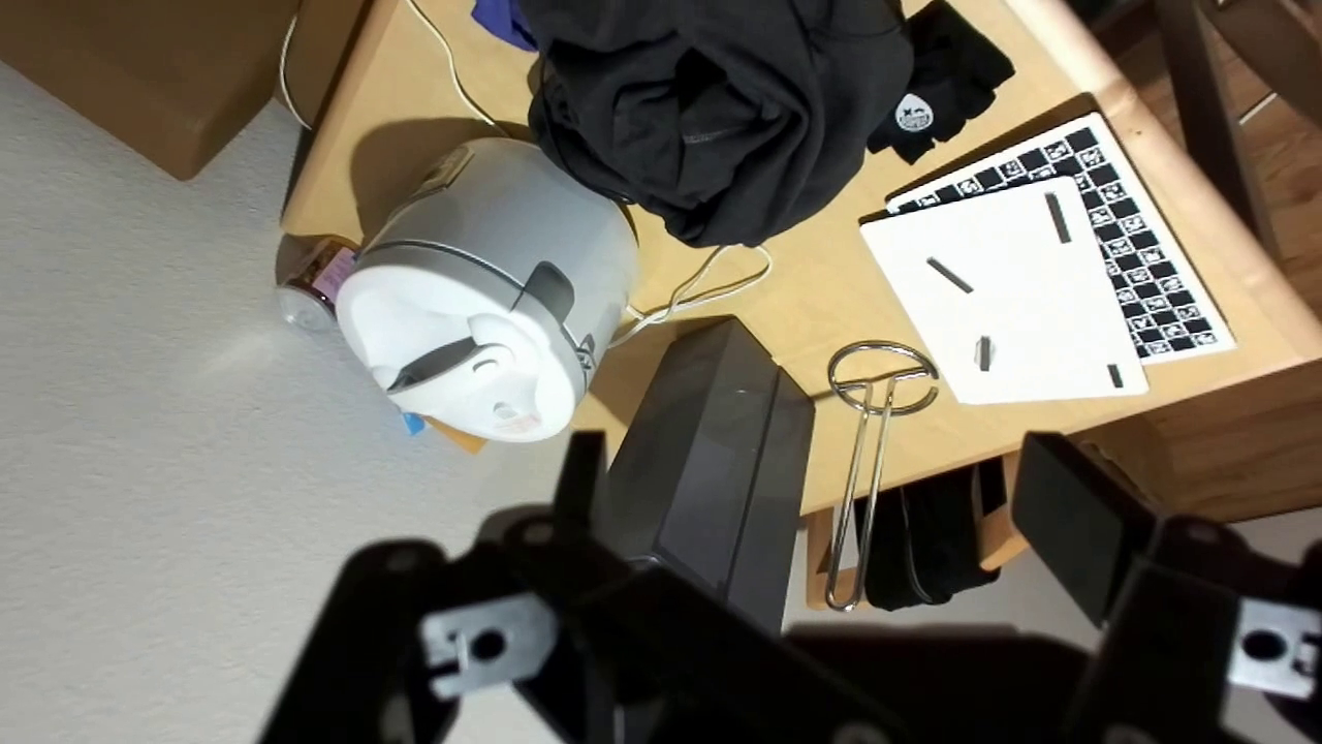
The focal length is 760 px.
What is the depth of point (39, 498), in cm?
81.7
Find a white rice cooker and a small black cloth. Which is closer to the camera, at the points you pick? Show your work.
White rice cooker: at (492, 278), depth ≈ 68.2 cm
Small black cloth: at (951, 78), depth ≈ 60.2 cm
Comparison: 60.2 < 68.2
Answer: small black cloth
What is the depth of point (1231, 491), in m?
2.014
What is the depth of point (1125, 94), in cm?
60.8
